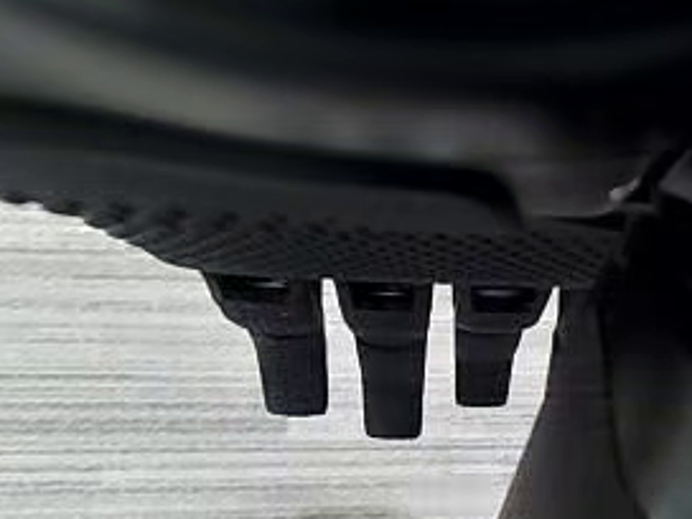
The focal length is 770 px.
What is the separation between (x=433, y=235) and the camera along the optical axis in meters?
0.07

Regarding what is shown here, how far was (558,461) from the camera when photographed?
65 mm

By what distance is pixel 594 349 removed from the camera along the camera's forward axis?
2.51 inches

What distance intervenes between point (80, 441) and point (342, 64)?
2.145 ft

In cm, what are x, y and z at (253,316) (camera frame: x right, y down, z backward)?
(-1.5, 1.0, -13.5)

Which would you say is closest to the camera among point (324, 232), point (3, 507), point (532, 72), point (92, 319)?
point (532, 72)

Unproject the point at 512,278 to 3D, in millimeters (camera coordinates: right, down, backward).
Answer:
(16, 2, -76)

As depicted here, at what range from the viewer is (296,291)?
0.12 m

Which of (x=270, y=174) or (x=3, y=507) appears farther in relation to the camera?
(x=3, y=507)

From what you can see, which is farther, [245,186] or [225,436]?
[225,436]

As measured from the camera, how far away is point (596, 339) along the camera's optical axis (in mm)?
64

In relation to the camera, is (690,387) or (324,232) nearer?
(690,387)

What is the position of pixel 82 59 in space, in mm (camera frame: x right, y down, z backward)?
(-16, -12, -57)

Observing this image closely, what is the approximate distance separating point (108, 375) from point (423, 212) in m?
0.66

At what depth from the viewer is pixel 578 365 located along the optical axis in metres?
0.07

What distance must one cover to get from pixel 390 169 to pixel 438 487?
1.944ft

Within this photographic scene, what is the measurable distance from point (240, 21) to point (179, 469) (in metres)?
0.62

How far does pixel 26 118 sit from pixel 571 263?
0.143ft

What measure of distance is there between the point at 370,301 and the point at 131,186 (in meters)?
0.07

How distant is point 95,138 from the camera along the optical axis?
62 mm

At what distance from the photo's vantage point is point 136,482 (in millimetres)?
630

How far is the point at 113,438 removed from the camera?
652 millimetres

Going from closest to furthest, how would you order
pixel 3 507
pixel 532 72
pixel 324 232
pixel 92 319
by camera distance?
pixel 532 72 < pixel 324 232 < pixel 3 507 < pixel 92 319
